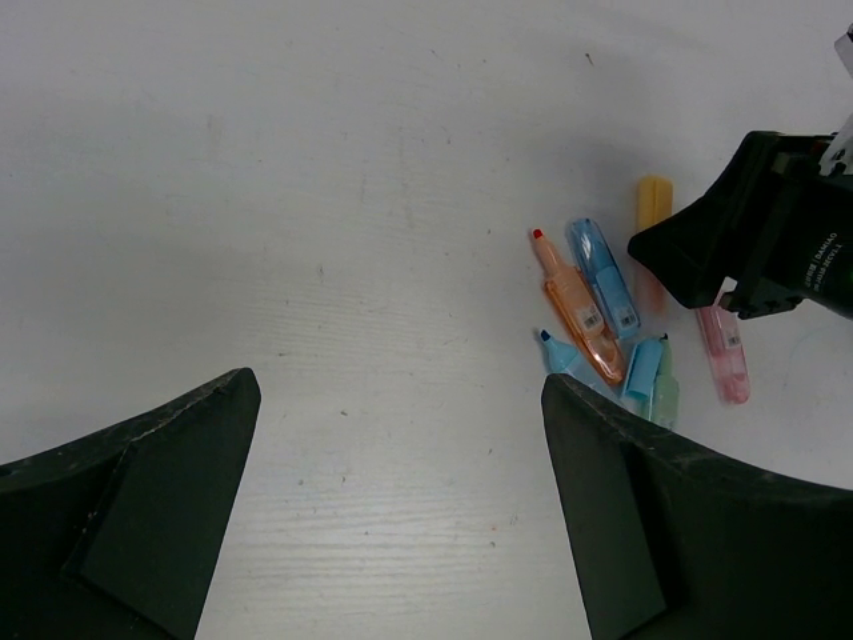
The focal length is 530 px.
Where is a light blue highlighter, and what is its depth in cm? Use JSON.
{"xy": [593, 259], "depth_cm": 35.1}
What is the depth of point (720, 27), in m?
0.436
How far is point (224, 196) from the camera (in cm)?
28.1
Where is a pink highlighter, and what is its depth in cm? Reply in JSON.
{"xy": [717, 323], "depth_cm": 38.3}
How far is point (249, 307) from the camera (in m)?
0.280
